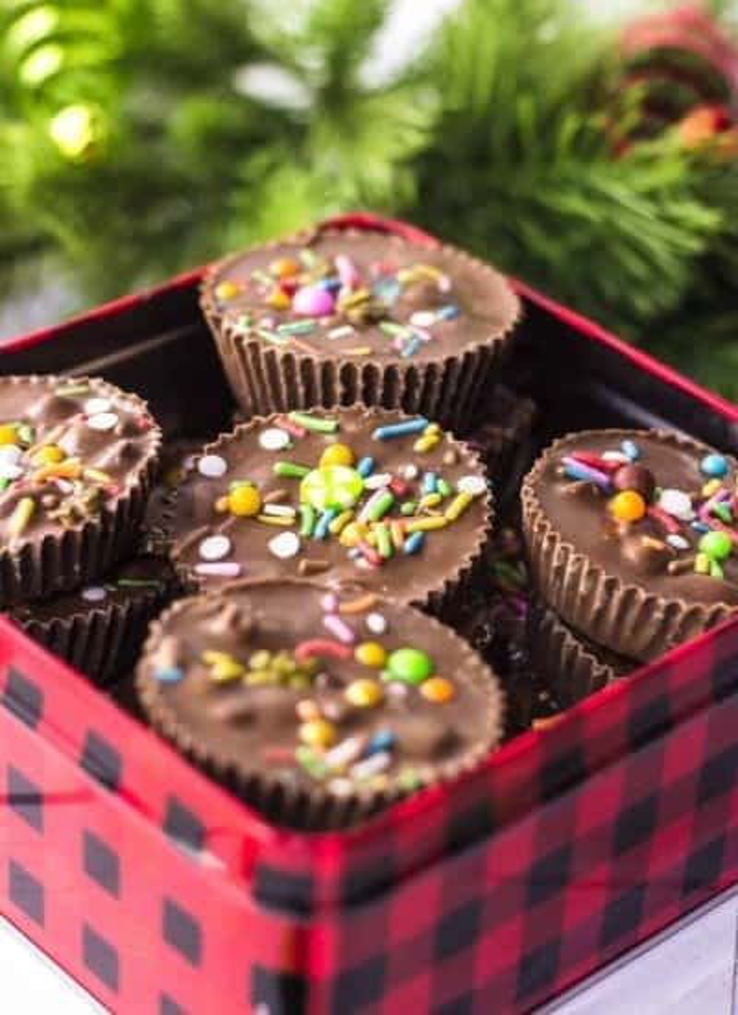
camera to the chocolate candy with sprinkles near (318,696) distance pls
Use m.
0.507 m
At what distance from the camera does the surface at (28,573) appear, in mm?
559 mm
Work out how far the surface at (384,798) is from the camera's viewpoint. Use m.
0.489 m
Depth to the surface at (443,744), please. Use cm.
49.9 cm
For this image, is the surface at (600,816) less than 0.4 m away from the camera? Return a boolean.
false
